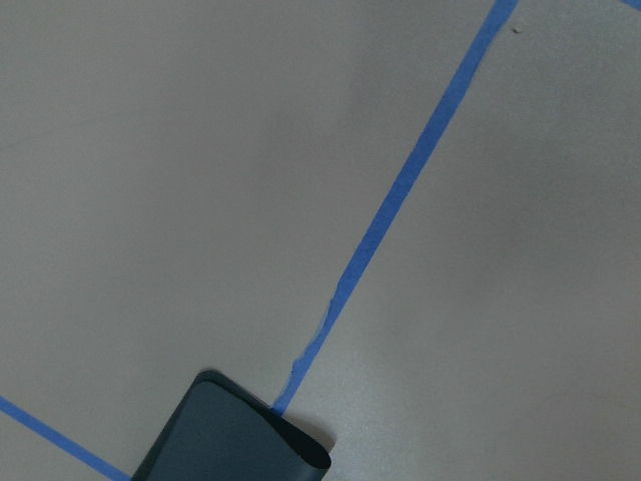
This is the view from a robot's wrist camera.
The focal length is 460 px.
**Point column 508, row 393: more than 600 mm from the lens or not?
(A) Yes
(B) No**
(B) No

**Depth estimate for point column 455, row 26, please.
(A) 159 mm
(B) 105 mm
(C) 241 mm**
(C) 241 mm

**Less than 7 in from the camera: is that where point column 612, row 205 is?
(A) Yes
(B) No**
(B) No

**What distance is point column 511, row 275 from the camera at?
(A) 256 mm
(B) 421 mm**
(A) 256 mm

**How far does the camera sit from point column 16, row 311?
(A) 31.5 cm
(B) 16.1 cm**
(A) 31.5 cm

